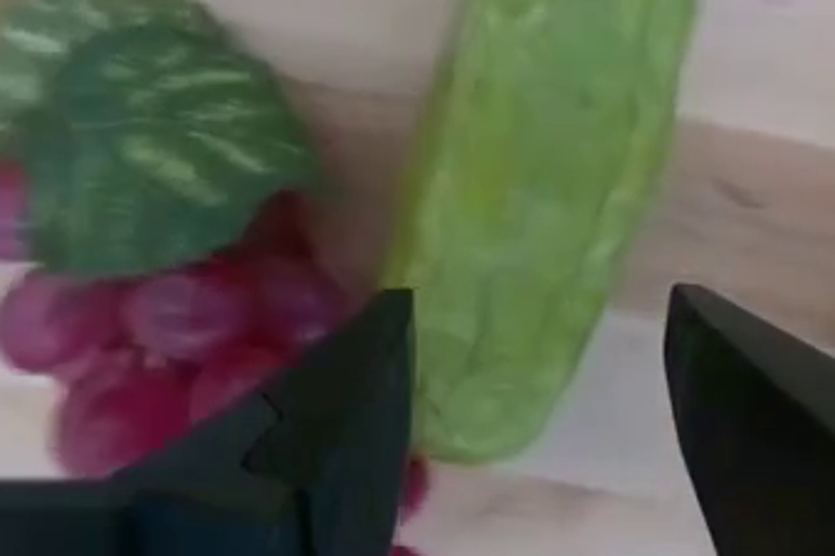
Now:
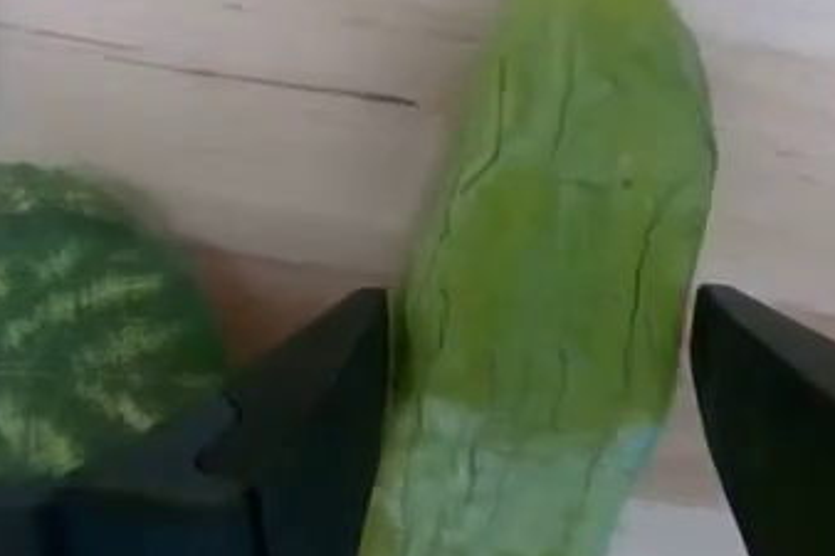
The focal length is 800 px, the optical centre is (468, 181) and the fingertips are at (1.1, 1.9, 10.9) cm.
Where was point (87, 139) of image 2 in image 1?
out of view
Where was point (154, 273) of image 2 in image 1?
[244, 70]
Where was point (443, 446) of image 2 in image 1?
[475, 180]
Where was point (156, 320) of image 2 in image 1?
[248, 100]
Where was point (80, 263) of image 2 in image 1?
[185, 58]
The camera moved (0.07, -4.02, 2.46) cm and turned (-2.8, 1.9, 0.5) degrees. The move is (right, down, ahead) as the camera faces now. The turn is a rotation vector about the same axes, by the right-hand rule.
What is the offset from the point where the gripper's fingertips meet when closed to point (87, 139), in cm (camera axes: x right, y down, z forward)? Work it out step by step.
Same point in image 1: out of view, so can't triangulate
Depth ≈ 12.8 cm
Right of the camera = (x − centre x) × depth ÷ focal length = (87 − 468) × 12.8 ÷ 800 = -6.1 cm
Down from the camera = (y − centre y) × depth ÷ focal length = (139 − 181) × 12.8 ÷ 800 = -0.7 cm
Offset = (right, down, depth) − fingertips = (-6.1, -0.7, 12.8) − (1.1, 1.9, 10.9) = (-7.2, -2.6, 1.9) cm
If I closed now, would that point be between the fingertips? no
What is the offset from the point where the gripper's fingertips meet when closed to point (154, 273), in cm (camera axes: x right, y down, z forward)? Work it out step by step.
Same point in image 1: (244, 70)
Lens distortion: small
Without the rotation = (244, 70) rotated by (2.8, -1.9, -0.5) degrees = (212, 31)
Disparity in y = 31 − 273 = -242 px
Pixels from centre = 31 − 181 = -150 px
Depth = (focal length × move down − pixels from centre × move ahead) ÷ disparity = (800 × (-4.02) − (-150) × 2.46) ÷ (-242) = (-3216 − (-369)) ÷ (-242) = -2847 ÷ (-242) = 11.8 cm
Right of the camera = (x − centre x) × depth ÷ focal length = (154 − 468) × 11.8 ÷ 800 = -4.6 cm
Down from the camera = (y − centre y) × depth ÷ focal length = (273 − 181) × 11.8 ÷ 800 = 1.4 cm
Offset = (right, down, depth) − fingertips = (-4.6, 1.4, 11.8) − (1.1, 1.9, 10.9) = (-5.7, -0.5, 0.9) cm
If I closed now, would that point be between the fingertips? no
